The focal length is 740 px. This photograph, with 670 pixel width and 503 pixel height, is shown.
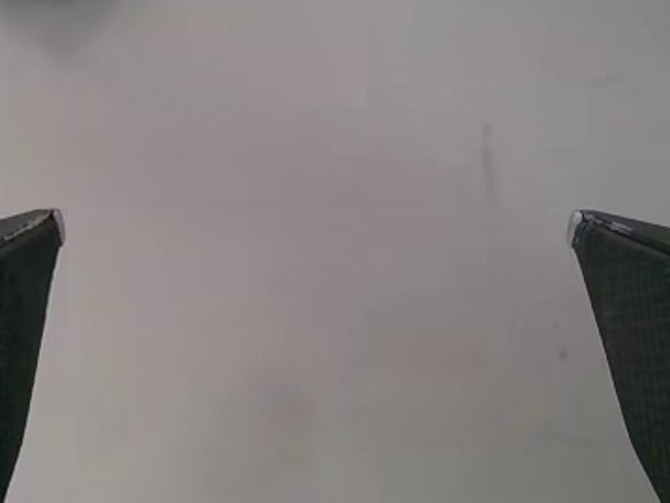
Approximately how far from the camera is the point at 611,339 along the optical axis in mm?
98

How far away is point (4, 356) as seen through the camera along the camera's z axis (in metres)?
0.076

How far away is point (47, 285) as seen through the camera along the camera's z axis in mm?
93

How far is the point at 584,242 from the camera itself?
0.103 m

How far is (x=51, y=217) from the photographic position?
0.095m

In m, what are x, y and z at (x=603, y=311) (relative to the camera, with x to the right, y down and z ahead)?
(0.034, 0.007, 0.100)

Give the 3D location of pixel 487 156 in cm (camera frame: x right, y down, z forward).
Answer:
(3.4, -2.2, 17.1)

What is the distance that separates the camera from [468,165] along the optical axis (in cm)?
16.9

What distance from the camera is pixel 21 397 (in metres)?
0.082

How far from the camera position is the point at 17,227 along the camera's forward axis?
0.085 meters

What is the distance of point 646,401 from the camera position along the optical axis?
0.293 ft
